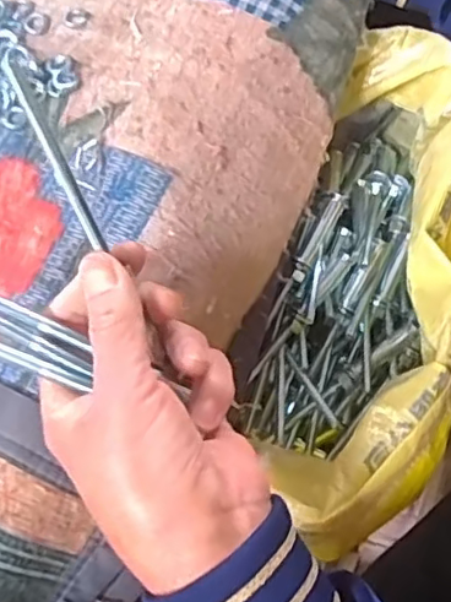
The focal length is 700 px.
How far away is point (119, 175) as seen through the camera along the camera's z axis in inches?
13.82

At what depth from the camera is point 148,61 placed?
1.240 ft

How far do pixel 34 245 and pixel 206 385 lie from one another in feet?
0.402

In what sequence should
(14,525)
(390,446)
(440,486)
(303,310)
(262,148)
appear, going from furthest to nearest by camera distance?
(440,486) → (303,310) → (262,148) → (390,446) → (14,525)

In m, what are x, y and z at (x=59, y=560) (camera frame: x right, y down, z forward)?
(-0.075, 0.117, 0.321)

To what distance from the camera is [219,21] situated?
381 millimetres

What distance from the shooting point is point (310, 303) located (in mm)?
432

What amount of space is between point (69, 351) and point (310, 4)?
0.784ft

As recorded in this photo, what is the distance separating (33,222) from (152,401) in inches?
5.59

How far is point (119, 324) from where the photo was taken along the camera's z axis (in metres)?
0.262

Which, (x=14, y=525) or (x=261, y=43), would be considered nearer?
(x=14, y=525)

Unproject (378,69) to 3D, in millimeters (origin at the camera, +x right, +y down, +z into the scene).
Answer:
(99, -149, 451)

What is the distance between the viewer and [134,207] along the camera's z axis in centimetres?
34.5

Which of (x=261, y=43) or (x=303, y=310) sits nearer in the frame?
(x=261, y=43)

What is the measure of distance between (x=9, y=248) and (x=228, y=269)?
4.23 inches

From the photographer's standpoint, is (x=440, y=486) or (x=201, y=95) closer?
(x=201, y=95)

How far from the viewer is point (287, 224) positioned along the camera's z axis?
15.52 inches

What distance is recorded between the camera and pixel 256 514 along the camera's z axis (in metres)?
0.256

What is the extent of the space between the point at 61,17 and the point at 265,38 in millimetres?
115

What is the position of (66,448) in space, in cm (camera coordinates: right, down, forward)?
(-5.9, 5.5, 26.5)

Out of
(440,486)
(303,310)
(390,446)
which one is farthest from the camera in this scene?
(440,486)

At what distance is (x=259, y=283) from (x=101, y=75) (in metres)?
0.140

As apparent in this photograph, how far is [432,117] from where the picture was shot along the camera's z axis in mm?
441
